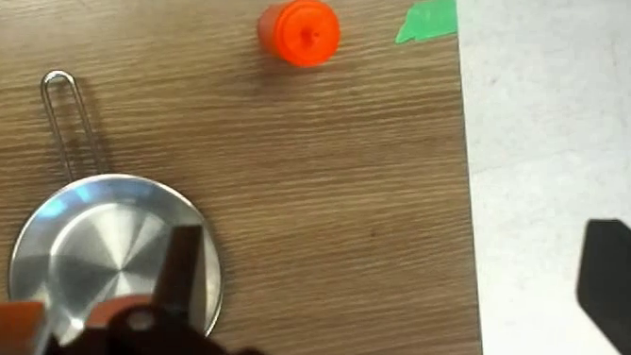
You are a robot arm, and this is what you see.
[request] The handle at (54, 124) — depth?
[reply] Estimated at 0.435 meters.
[request] Could you estimate how far the table at (327, 211) is from the camera?
[reply] 0.470 meters from the camera.
[request] I'm trying to tell which is farther from the camera, the floor at (564, 144) or the surface at (253, 239).
[reply] The floor at (564, 144) is further.
[request] Depth to the surface at (369, 152), please.
[reply] Approximately 0.466 meters.
[request] Estimate the distance between the camera and the surface at (217, 41).
[reply] Depth: 0.441 meters.
